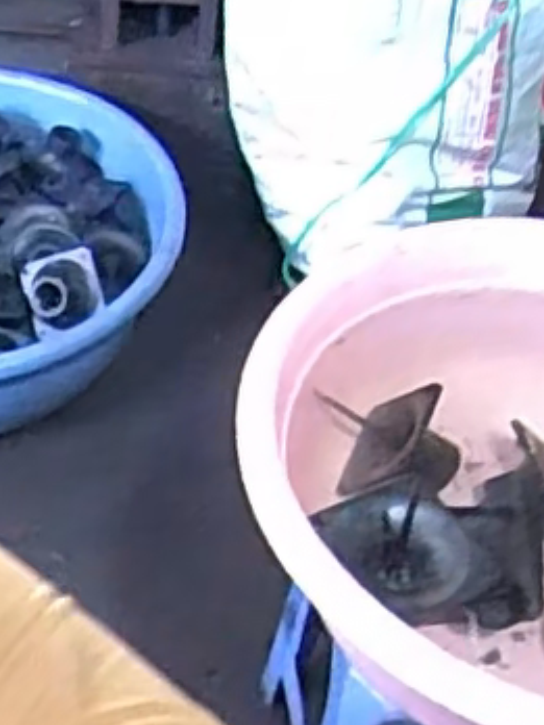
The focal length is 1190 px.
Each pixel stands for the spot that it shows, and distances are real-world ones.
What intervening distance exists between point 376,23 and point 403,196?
247mm

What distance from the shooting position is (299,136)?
5.168 feet

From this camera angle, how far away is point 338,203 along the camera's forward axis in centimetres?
152.6

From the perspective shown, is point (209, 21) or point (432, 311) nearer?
point (432, 311)

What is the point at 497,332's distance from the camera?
3.088 feet

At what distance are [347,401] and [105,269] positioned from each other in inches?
25.82

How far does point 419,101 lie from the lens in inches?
56.61

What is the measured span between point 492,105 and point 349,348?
0.686 metres

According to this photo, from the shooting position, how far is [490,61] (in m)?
1.403

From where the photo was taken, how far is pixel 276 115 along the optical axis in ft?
5.178

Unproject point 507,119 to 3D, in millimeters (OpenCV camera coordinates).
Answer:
(298, -308, 1507)

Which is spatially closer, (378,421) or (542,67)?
(378,421)

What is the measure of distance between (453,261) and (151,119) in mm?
965

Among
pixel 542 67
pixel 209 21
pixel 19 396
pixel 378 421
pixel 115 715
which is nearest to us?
pixel 115 715

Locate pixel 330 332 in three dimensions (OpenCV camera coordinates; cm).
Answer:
(4.3, -2.3, 88.4)

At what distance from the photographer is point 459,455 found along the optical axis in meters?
0.889

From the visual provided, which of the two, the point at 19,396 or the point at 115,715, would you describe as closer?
the point at 115,715

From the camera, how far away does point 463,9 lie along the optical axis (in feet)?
4.420

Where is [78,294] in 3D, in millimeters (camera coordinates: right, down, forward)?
(-225, -79, 1366)

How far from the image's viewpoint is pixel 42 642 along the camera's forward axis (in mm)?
307

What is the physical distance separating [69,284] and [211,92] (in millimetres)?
498

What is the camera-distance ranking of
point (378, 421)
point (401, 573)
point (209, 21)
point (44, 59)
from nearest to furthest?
point (401, 573), point (378, 421), point (209, 21), point (44, 59)

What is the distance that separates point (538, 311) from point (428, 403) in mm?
136
